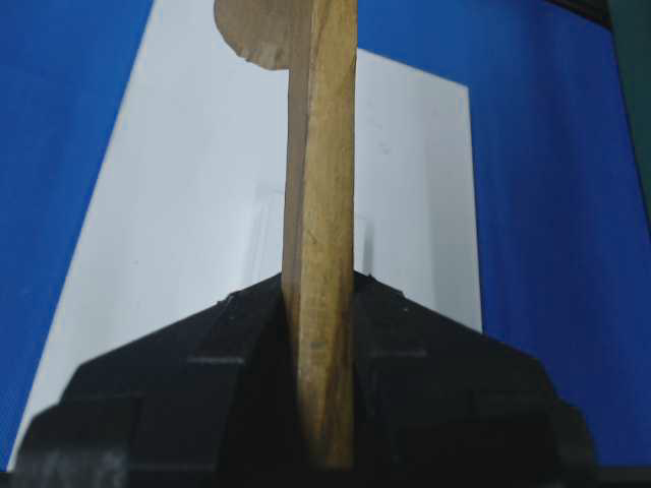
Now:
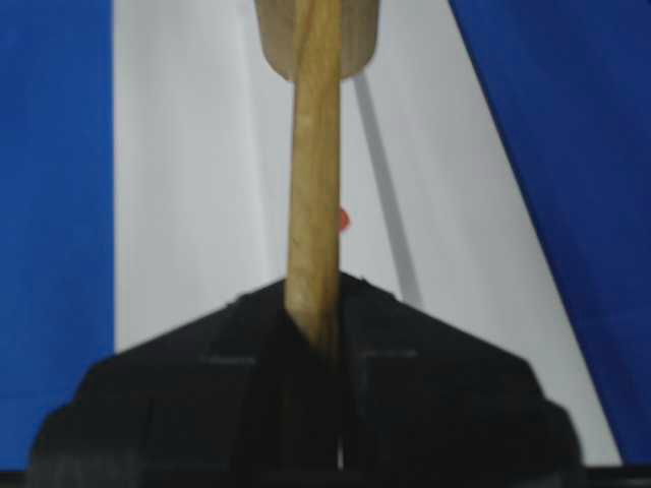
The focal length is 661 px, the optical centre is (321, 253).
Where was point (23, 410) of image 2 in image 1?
out of view
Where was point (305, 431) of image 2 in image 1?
moved
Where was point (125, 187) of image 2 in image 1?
[37, 397]
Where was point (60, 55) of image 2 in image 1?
[17, 172]
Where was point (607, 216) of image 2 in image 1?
out of view
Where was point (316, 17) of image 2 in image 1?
moved
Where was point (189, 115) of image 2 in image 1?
[148, 314]
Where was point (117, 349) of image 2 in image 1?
out of view
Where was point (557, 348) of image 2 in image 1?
out of view
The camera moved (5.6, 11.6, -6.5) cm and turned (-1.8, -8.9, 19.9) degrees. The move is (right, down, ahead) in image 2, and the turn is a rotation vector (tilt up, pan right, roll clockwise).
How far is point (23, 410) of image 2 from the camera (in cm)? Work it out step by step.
Same point in image 1: out of view, so can't triangulate
Depth by eye ≈ 29.5 cm
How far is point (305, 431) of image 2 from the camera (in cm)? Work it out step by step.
Same point in image 1: it moved, so can't triangulate
Depth by eye ≈ 11.2 cm
